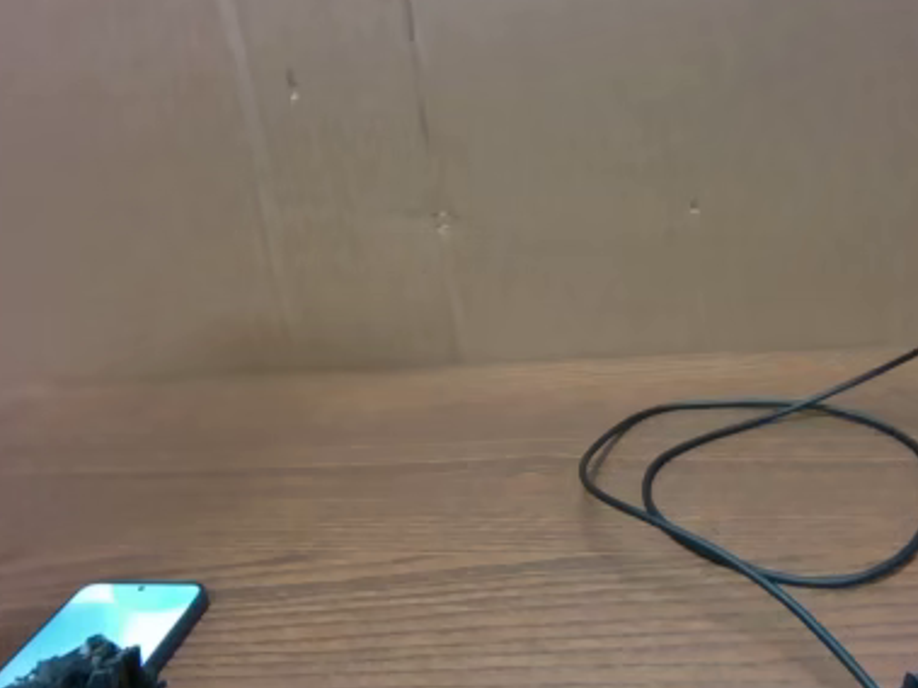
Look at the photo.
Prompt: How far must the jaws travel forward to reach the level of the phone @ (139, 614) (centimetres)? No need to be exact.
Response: 24 cm in the pointing direction.

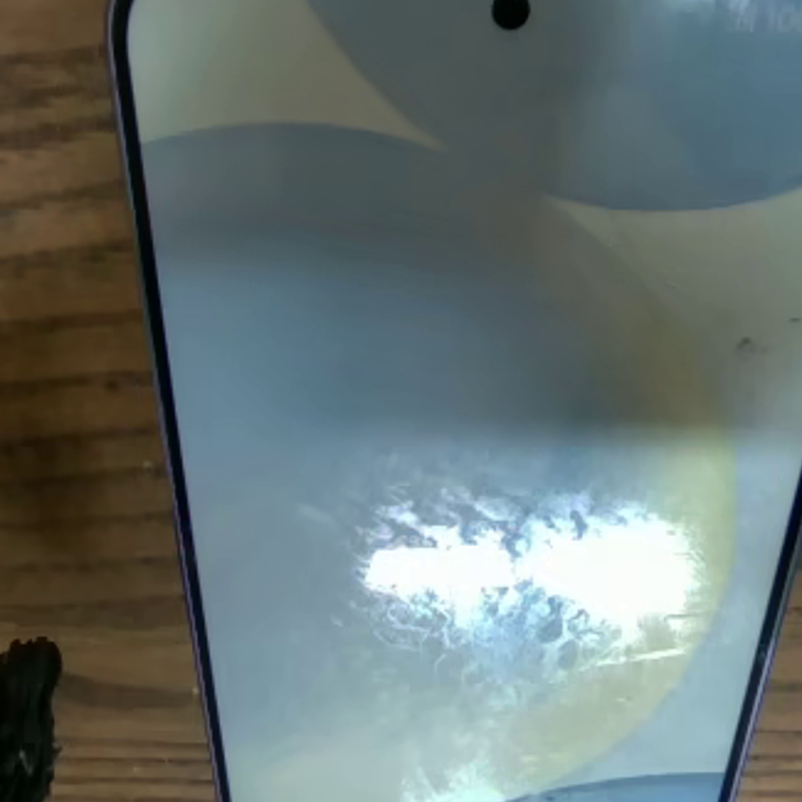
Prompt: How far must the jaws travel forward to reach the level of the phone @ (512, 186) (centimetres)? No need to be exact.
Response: 1 cm in the pointing direction.

